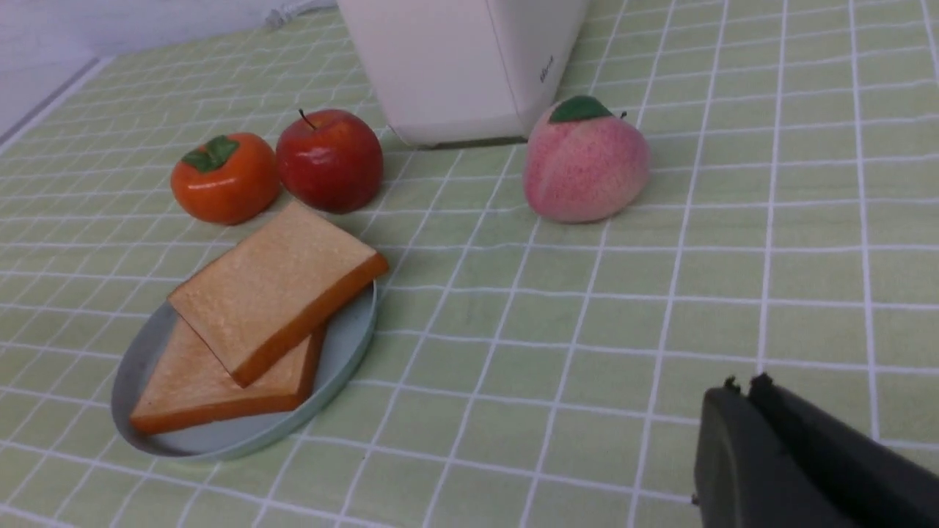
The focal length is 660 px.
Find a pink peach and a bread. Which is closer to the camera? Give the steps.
Pink peach: at (585, 177), depth ≈ 39.5 cm
Bread: at (275, 287), depth ≈ 44.0 cm
Compare the depths: 39.5 < 44.0
Answer: pink peach
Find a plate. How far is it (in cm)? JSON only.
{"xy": [220, 441], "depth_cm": 40.4}
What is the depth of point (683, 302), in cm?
36.9
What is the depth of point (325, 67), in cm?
76.8
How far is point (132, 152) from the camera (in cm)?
77.4
